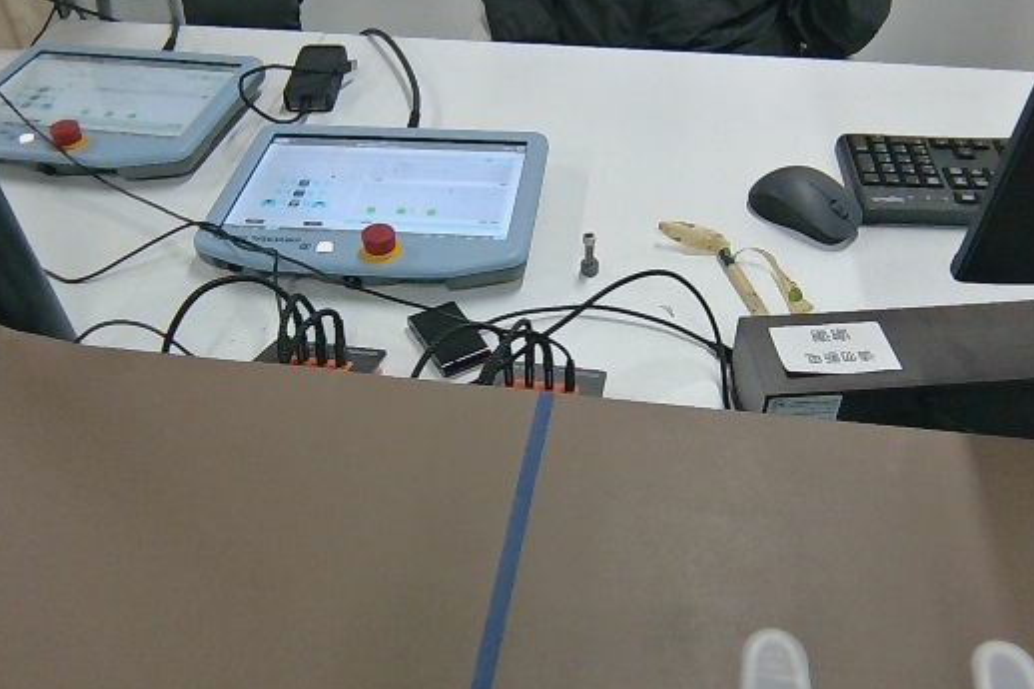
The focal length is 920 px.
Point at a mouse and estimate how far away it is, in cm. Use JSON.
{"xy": [799, 198], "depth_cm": 84.2}
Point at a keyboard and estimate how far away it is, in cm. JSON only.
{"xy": [927, 180], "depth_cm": 87.7}
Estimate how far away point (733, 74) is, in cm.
107.1
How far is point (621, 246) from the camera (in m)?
0.838
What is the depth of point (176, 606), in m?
0.465
